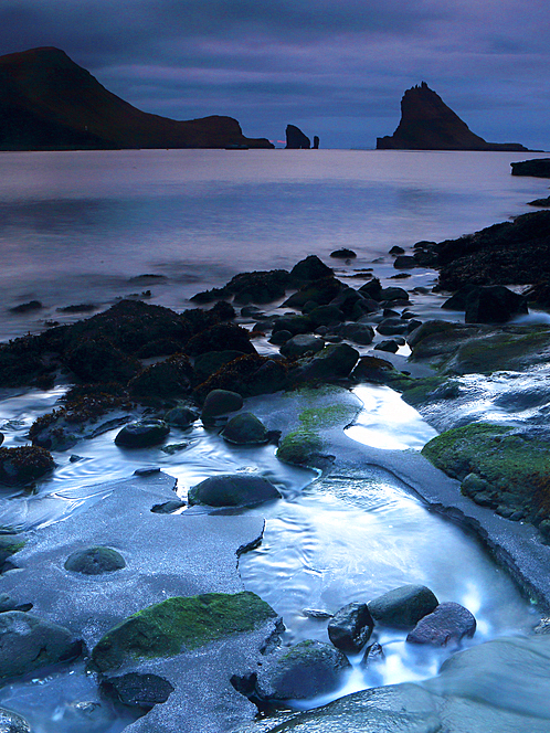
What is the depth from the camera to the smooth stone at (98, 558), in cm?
352.1
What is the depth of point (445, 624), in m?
3.008
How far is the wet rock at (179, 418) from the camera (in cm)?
600.8
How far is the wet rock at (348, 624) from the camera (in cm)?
297.5
